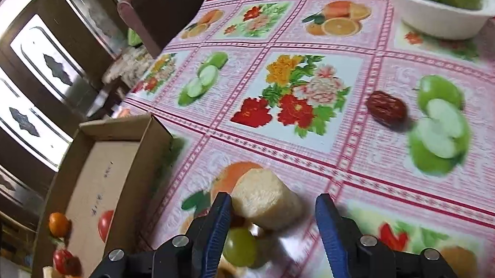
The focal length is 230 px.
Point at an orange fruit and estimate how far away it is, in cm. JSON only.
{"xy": [337, 27], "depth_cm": 22.1}
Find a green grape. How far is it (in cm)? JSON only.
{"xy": [240, 250], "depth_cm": 11.8}
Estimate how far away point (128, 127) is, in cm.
21.1
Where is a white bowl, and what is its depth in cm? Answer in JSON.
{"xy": [434, 19], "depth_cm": 13.6}
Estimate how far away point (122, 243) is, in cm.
14.1
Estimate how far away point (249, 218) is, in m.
0.114
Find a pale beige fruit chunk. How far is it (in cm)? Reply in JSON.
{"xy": [262, 199], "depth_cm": 11.5}
